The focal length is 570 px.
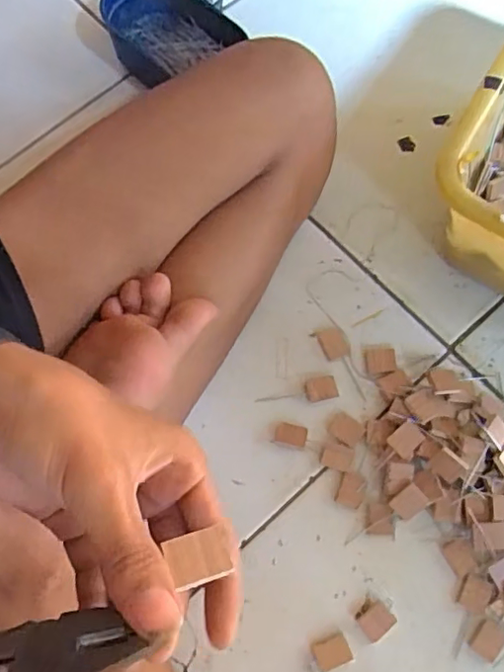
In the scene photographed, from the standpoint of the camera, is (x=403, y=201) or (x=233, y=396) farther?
(x=403, y=201)

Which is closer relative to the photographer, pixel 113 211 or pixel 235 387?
pixel 113 211

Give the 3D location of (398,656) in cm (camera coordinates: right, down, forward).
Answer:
(10.7, 23.5, 39.1)

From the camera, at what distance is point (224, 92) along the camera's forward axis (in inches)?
16.23

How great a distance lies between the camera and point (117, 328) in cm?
37.8

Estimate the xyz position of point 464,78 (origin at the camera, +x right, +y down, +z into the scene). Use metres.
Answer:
(0.196, -0.232, 0.545)

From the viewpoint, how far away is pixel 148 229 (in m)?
0.392

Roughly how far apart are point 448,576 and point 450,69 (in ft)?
1.473

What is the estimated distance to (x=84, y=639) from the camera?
0.198 m

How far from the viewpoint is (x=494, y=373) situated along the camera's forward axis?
1.512ft

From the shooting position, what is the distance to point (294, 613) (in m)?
0.403

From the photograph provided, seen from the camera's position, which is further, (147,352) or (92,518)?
(147,352)

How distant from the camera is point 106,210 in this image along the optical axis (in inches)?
15.08

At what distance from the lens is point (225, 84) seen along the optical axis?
0.418 metres

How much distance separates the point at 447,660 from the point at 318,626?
0.096 meters

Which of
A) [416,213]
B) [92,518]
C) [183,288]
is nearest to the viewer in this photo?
[92,518]

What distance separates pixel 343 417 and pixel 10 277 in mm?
261

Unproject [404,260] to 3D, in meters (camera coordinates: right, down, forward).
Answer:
(0.133, -0.062, 0.500)

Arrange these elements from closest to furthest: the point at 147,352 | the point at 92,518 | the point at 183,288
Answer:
the point at 92,518 → the point at 147,352 → the point at 183,288

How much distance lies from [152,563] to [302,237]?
1.176ft

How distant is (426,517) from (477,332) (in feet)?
0.523

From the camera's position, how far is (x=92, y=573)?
0.241 m

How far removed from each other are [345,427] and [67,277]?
23.2 centimetres
